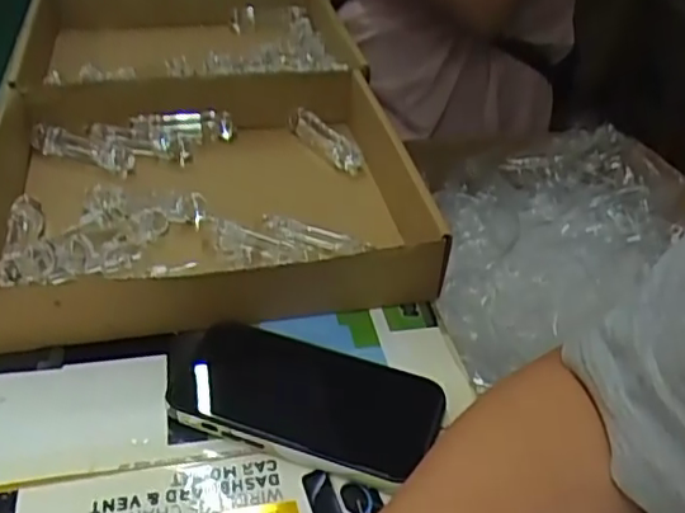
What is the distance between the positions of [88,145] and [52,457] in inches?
12.38

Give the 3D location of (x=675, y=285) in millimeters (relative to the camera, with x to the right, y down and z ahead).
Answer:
(146, 12, 319)

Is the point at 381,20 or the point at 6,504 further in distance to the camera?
the point at 381,20

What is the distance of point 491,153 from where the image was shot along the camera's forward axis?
84.1 cm

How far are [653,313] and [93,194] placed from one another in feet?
1.354

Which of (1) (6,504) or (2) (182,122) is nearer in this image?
(1) (6,504)

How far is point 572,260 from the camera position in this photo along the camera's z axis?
2.377 feet

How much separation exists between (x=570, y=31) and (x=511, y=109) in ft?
0.401

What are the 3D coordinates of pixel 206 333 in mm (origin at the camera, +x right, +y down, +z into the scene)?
(-88, 49, 468)

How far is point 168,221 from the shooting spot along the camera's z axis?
0.555 metres

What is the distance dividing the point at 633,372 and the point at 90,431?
28.6cm

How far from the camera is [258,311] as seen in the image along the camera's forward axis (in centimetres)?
47.5

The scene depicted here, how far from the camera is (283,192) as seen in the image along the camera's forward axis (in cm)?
69.1

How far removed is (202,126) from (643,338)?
0.462 metres

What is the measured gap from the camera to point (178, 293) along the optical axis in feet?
1.455

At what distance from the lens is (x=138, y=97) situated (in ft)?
2.199

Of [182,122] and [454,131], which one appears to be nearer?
[182,122]

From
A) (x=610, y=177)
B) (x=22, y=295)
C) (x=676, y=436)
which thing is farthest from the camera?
(x=610, y=177)

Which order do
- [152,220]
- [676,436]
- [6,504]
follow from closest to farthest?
[676,436] < [6,504] < [152,220]

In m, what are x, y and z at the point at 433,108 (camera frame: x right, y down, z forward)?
(0.113, -0.184, 0.905)

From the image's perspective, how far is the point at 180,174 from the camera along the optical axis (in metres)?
0.649

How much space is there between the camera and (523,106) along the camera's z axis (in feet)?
3.172

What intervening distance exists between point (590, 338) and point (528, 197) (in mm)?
498
